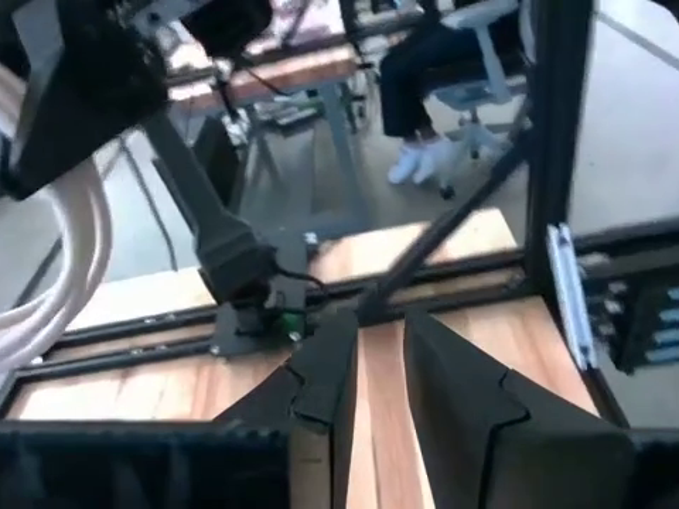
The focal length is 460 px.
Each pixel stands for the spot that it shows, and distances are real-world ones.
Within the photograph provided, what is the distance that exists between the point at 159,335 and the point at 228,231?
24.4 centimetres

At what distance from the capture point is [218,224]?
0.52 m

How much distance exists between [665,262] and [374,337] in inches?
14.28

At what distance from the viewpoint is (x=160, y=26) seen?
0.642 feet

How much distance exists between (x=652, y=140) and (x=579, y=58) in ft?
7.16

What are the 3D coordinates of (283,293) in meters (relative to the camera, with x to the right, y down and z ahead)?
(-0.074, 0.051, 0.605)

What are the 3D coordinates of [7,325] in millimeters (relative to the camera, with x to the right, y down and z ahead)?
(-125, 27, 170)

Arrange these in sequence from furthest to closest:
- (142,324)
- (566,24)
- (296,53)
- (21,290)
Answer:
(21,290)
(296,53)
(142,324)
(566,24)

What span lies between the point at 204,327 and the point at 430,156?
1549 mm

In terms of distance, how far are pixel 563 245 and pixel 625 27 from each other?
3.41 metres

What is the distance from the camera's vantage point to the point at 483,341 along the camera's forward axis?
0.54m

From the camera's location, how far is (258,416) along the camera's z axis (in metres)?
0.06

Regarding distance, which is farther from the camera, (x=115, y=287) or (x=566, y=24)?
(x=115, y=287)

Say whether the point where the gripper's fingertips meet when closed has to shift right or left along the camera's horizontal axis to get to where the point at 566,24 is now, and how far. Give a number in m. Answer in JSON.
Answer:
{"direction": "right", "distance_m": 0.161}

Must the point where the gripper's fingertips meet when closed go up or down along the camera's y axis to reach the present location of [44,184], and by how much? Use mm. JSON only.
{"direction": "up", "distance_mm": 44}

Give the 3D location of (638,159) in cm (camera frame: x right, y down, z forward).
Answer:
(134.1, -42.8, 203.8)

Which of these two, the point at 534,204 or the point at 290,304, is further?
the point at 290,304

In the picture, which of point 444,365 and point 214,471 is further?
point 444,365

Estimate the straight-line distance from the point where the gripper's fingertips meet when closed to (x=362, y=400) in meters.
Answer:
0.44

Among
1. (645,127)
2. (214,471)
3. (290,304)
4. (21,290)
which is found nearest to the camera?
(214,471)

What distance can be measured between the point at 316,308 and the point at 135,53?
17.88 inches

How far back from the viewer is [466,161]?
6.566ft

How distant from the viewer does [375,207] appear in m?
2.02

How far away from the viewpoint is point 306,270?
652mm

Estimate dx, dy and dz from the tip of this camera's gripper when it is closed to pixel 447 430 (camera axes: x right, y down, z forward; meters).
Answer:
(0.008, 0.009, -0.034)

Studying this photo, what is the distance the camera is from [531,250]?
0.53 metres

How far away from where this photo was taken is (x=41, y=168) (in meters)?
0.15
